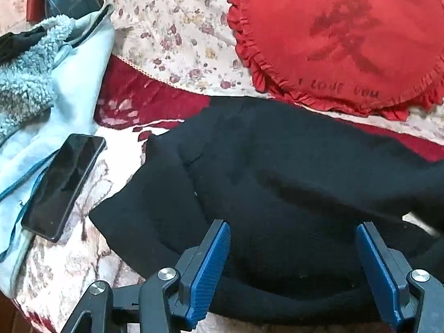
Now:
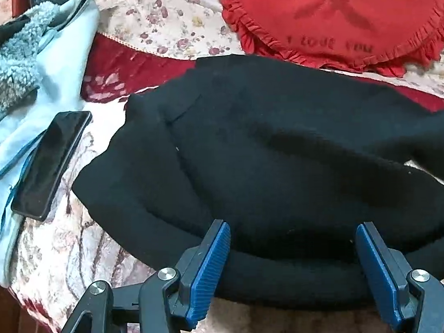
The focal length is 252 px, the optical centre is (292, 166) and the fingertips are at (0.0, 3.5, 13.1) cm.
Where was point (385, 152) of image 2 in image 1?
[385, 205]
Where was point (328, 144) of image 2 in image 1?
[331, 198]
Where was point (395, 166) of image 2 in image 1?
[393, 220]
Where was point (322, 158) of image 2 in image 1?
[325, 210]
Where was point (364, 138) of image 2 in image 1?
[366, 191]
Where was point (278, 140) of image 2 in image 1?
[285, 190]
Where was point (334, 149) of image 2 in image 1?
[337, 203]
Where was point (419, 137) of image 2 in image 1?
[417, 189]
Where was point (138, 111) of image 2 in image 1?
[157, 152]
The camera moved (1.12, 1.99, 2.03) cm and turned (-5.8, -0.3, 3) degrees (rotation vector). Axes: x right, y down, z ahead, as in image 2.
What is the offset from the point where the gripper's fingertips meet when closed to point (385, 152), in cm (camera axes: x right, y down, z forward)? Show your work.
In image 1: (385, 205)
Lens distortion: too large to triangulate
Estimated depth: about 17.4 cm
Right of the camera: about 6.8 cm
Down from the camera: about -1.1 cm
Offset = (right, down, depth) - fingertips = (6.8, -1.1, 17.4) - (0.0, 3.5, 13.1) = (6.8, -4.6, 4.3) cm
Between the fingers? no
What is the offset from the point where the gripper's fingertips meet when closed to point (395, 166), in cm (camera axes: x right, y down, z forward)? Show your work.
In image 1: (393, 220)
Lens distortion: too large to triangulate
Estimated depth: about 15.2 cm
Right of the camera: about 6.6 cm
Down from the camera: about 0.0 cm
Offset = (right, down, depth) - fingertips = (6.6, 0.0, 15.2) - (0.0, 3.5, 13.1) = (6.6, -3.5, 2.1) cm
Between the fingers? no
